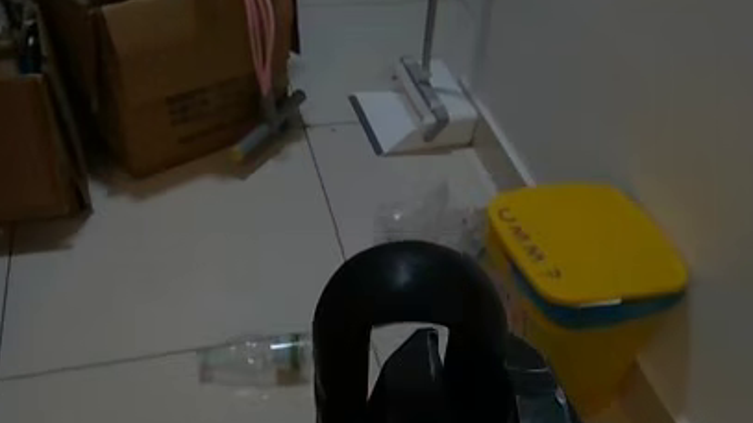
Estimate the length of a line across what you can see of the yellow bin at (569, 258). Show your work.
Real span: about 26.0 cm
Endpoints: (514, 190), (641, 346)
Span in the image = sqrt((641 - 514)^2 + (346 - 190)^2) = 201 px
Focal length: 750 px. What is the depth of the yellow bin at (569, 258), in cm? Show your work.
Distance = focal length * real span / span in the image = 750 * 26.0 / 201 = 97.0 cm
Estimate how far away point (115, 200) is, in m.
1.238
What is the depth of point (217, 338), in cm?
107.1
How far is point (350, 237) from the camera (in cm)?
124.3
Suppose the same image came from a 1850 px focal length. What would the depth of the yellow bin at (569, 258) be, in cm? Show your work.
Distance = focal length * real span / span in the image = 1850 * 26.0 / 201 = 239.3 cm
